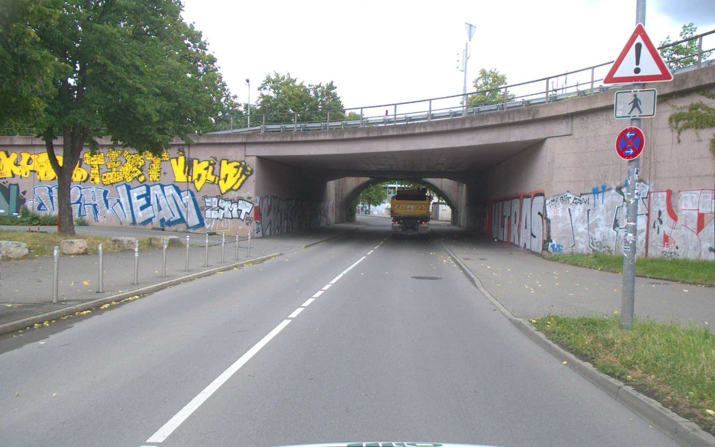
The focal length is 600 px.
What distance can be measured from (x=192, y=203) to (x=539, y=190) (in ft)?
66.3

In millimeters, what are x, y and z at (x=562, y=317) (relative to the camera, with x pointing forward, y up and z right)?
(8642, -1335, 2863)

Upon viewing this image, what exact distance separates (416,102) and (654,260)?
545 inches

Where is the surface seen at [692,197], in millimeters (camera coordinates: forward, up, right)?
(18147, 641, 9936)

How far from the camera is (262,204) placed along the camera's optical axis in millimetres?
35208

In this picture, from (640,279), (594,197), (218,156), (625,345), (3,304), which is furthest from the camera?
(218,156)

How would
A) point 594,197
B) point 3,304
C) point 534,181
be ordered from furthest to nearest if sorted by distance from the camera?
1. point 534,181
2. point 594,197
3. point 3,304

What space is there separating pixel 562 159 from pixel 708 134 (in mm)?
5840

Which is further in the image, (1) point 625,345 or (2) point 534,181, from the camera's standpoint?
(2) point 534,181

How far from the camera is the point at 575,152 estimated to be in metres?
22.0

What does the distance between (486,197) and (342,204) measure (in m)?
32.2

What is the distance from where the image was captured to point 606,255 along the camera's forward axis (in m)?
19.4

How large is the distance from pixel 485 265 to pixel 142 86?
1209 centimetres

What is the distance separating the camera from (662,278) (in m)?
15.2

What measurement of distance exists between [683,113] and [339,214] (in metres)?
54.3

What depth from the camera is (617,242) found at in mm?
20693

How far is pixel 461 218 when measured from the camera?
68255mm

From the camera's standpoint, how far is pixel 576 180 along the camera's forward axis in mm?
22335

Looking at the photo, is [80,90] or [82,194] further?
[82,194]

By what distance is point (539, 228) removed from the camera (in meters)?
24.6

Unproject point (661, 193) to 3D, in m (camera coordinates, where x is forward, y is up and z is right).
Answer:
(19.19, 0.80, 9.52)

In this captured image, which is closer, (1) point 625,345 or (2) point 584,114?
(1) point 625,345

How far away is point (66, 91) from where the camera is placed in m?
21.2
